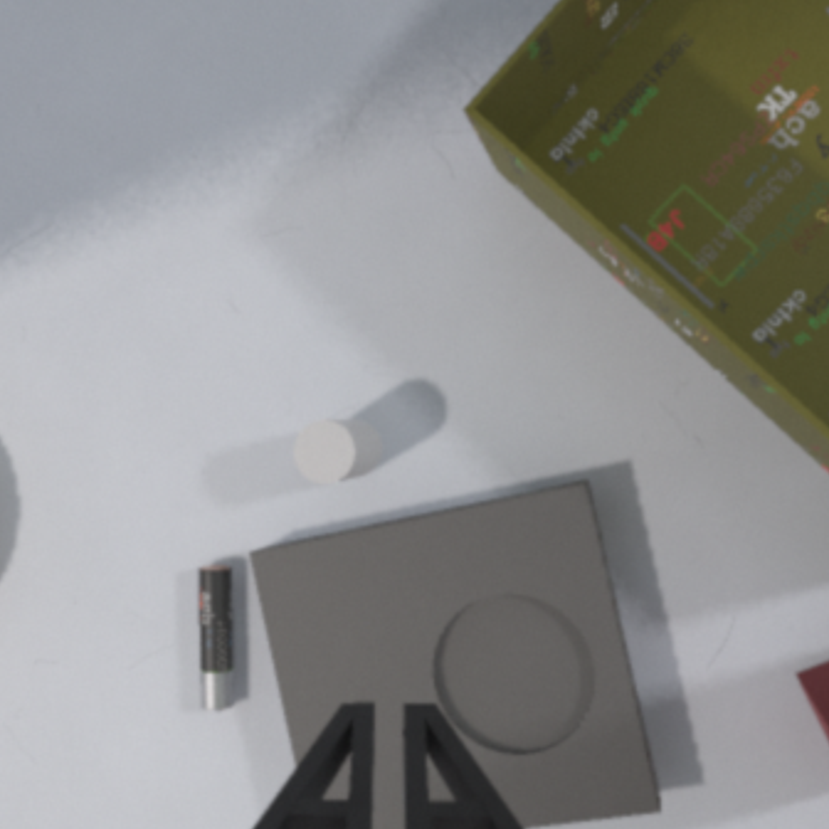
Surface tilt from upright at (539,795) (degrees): 90°
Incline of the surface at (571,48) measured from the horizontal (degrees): 90°
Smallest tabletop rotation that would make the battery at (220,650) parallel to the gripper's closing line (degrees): 89°
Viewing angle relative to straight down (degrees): 12°
